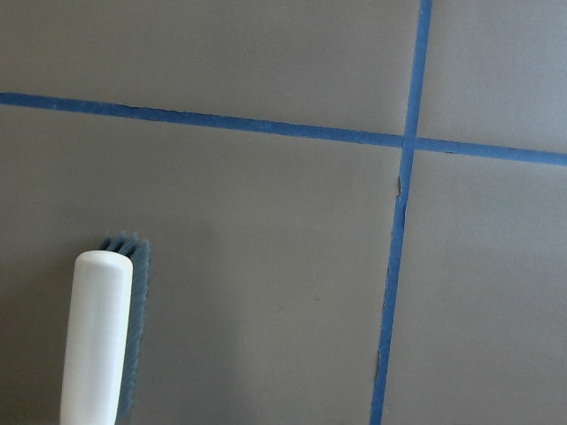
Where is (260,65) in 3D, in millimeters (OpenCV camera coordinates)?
(-19, -117, 330)

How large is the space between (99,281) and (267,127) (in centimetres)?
17.1

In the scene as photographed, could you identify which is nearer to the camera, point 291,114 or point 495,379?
point 291,114

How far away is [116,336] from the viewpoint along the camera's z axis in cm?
28.2

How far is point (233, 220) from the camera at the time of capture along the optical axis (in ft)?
1.107

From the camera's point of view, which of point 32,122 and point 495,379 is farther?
point 495,379

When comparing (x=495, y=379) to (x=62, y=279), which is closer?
(x=62, y=279)

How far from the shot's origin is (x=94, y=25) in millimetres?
322

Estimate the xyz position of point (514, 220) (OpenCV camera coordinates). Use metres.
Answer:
(0.196, 0.008, 0.349)

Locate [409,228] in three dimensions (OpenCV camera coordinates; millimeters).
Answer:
(105, 15, 345)

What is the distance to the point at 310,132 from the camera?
33.6 cm

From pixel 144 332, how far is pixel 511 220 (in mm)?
323

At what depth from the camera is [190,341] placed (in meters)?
0.342

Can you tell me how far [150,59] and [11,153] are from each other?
134mm

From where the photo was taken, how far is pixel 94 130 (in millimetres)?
327

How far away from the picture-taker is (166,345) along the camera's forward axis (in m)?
0.341

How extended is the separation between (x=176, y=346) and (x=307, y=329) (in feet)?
0.362

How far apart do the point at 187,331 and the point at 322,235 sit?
138 millimetres

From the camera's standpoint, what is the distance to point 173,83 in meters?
0.328

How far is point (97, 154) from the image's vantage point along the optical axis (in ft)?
1.077

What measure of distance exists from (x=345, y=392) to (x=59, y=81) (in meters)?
0.346
